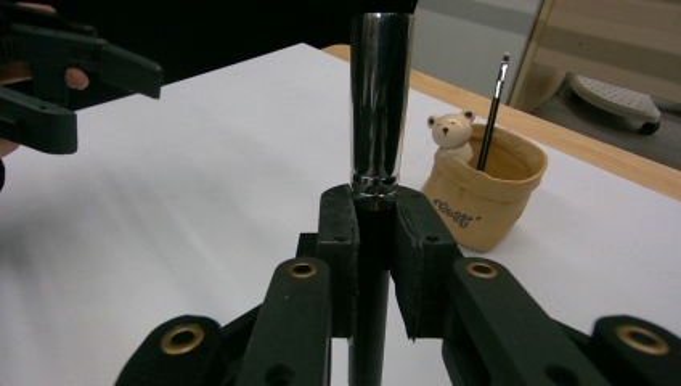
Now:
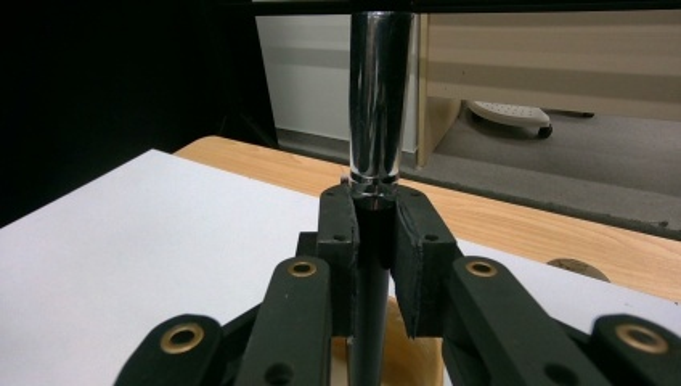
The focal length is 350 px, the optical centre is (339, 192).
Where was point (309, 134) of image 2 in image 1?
hidden
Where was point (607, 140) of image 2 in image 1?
out of view
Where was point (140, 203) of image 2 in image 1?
[299, 78]
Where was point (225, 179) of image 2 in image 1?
hidden
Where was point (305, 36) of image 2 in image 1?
out of view
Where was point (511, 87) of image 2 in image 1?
[628, 68]
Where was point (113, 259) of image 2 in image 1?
[286, 108]
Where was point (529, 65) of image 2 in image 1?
[659, 47]
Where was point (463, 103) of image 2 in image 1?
[567, 78]
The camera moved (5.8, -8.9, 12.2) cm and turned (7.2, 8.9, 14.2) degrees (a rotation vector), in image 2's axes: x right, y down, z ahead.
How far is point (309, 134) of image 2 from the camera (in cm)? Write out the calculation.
In image 1: hidden, so can't triangulate
Estimated depth ~ 171.6 cm
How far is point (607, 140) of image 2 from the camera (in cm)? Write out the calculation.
In image 1: out of view, so can't triangulate
Estimated depth ~ 158.4 cm
